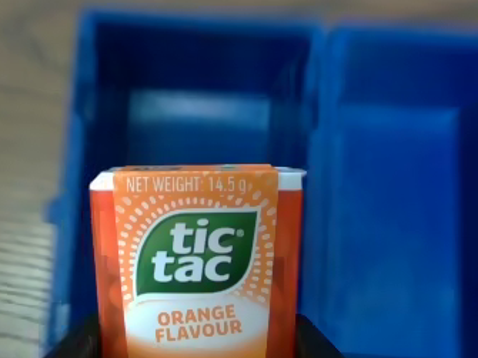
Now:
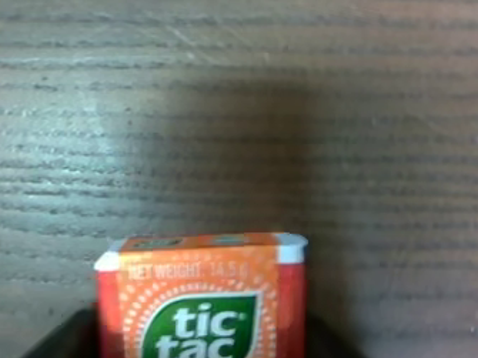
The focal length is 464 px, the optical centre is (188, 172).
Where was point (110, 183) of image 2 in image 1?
out of view
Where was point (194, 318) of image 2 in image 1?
moved
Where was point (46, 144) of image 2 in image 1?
out of view
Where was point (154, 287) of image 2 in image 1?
moved
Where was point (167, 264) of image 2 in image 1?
moved
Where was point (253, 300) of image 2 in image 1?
moved
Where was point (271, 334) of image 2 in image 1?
moved
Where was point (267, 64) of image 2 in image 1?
out of view
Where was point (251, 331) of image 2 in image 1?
moved
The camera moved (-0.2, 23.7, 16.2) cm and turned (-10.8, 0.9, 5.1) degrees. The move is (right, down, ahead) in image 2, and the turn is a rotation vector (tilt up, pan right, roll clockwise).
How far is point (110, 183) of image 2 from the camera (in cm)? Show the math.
In image 1: out of view, so can't triangulate
Depth by eye ≈ 9.9 cm
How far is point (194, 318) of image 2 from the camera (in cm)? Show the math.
In image 1: it moved, so can't triangulate
Depth by eye ≈ 7.7 cm
